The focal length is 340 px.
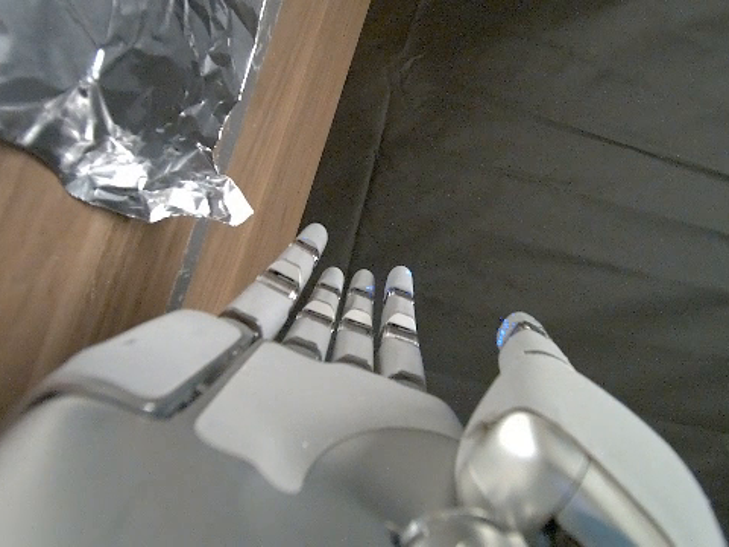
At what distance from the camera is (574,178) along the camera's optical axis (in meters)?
0.500

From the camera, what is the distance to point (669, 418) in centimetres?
48.5

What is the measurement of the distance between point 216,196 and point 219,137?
0.058 m

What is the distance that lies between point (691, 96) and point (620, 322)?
1.135 feet

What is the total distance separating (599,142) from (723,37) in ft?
0.850

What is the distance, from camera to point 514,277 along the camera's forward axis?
48.9 cm

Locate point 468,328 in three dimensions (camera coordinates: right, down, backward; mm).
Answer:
(152, 75, -483)

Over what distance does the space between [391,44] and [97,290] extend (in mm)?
515

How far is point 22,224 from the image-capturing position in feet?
0.394

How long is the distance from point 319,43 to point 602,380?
559mm

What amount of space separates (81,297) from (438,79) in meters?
0.509

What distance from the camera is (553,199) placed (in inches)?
19.58

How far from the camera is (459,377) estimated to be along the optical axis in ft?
1.570

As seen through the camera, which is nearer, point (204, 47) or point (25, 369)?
point (25, 369)

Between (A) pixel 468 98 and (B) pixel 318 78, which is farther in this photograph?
(A) pixel 468 98

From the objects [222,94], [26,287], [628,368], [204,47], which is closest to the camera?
[26,287]

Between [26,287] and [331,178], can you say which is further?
[331,178]

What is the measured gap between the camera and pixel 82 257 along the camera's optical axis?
0.149 meters

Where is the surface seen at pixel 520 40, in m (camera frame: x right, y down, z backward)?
(0.238, -0.327, -0.515)

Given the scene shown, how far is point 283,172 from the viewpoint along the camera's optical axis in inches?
14.50

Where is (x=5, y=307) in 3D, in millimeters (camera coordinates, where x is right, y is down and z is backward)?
(-124, 11, -122)

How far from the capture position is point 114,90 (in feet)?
0.451

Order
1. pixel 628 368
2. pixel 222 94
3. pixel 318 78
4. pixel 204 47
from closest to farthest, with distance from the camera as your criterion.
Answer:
pixel 204 47, pixel 222 94, pixel 318 78, pixel 628 368
